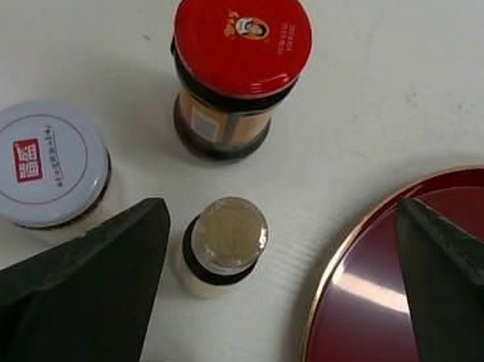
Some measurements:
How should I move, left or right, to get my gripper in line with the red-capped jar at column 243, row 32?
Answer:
left
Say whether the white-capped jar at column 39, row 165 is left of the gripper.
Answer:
Yes
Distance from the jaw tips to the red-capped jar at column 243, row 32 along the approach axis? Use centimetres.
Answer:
11.7
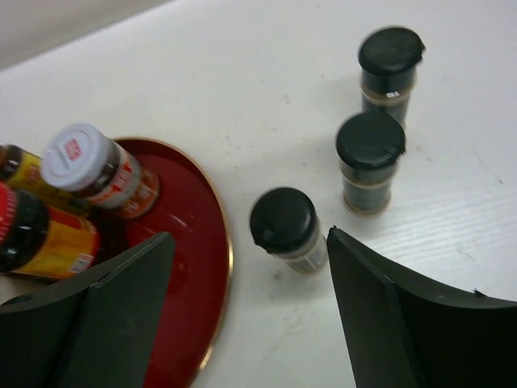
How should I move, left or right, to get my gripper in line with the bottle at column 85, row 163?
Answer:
left
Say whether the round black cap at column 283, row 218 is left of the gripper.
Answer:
No
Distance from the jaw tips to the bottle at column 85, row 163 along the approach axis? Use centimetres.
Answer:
10.9
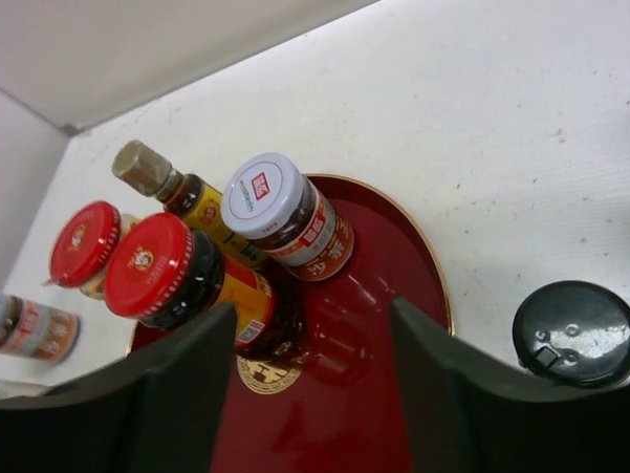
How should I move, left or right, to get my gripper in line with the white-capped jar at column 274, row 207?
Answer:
left
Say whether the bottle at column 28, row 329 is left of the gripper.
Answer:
Yes
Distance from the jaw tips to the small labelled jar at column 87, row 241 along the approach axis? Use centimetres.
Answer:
10.5
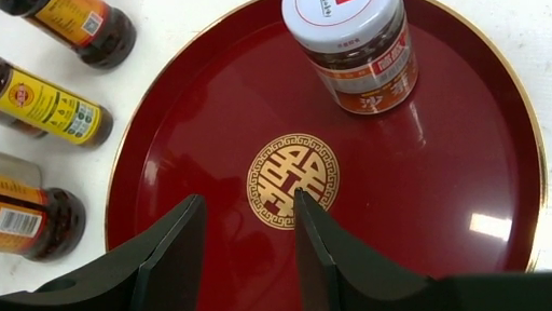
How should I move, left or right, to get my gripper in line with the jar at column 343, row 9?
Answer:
right
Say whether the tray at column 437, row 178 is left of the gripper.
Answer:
No
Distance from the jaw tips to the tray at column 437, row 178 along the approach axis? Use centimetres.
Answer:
7.0
